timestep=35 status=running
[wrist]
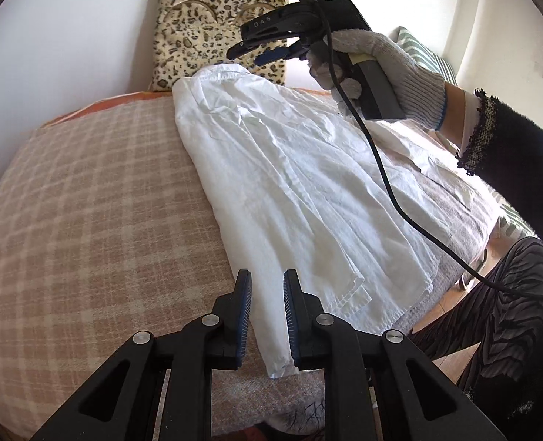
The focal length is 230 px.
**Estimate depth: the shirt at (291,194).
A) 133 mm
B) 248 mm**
B

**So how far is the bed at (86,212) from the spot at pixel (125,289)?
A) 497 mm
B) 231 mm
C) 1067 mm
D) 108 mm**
D

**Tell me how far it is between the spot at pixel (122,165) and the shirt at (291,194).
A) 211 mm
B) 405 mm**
A

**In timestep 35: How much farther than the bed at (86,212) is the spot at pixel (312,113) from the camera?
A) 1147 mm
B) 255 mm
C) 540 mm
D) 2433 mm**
B

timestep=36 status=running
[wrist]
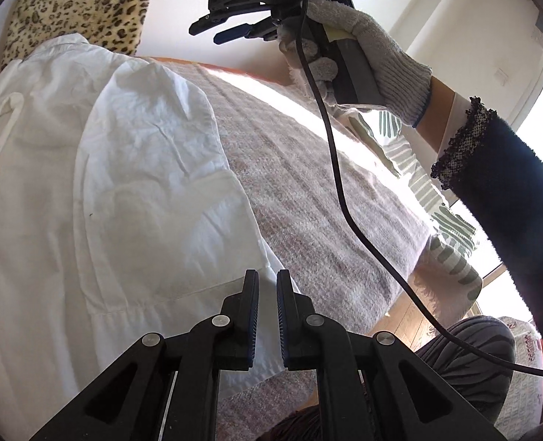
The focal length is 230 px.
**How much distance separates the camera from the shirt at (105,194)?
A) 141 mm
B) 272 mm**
A

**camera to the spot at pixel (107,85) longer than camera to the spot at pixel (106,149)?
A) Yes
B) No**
A

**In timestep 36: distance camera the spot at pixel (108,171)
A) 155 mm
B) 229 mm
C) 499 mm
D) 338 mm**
A

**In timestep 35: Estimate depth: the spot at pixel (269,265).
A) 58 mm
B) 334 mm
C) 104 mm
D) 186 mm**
D

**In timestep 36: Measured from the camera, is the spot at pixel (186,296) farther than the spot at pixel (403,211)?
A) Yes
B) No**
B

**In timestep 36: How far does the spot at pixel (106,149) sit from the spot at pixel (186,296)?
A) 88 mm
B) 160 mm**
B

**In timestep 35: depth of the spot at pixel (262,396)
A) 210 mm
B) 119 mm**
B

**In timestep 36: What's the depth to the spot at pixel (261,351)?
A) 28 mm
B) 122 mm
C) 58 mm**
B

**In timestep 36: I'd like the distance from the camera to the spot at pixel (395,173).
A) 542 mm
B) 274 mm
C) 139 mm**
A

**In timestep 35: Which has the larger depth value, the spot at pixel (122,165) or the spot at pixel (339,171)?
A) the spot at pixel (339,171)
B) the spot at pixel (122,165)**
A

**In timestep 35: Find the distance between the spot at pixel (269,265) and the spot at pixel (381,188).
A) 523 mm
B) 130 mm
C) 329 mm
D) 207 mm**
D

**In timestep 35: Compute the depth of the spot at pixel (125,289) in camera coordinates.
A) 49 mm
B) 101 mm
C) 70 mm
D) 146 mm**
D

